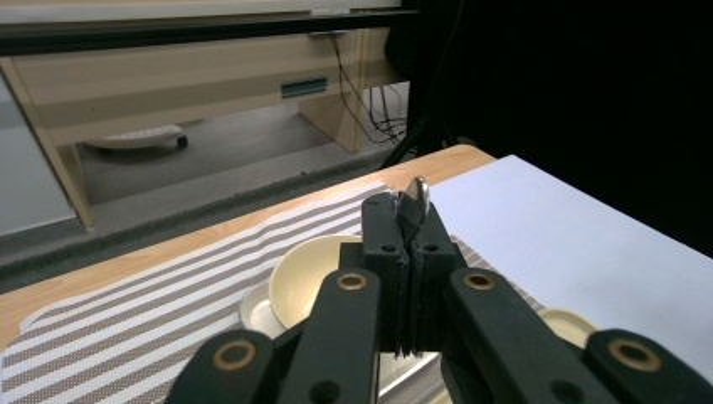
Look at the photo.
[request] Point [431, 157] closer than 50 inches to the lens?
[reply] yes
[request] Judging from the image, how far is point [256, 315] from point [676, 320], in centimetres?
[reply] ~43.6 centimetres
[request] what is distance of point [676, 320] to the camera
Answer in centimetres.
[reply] ~38.2 centimetres
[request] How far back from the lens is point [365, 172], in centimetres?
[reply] ~171.3 centimetres
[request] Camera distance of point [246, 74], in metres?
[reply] ~1.349 metres
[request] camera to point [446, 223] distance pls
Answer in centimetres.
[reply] ~48.6 centimetres
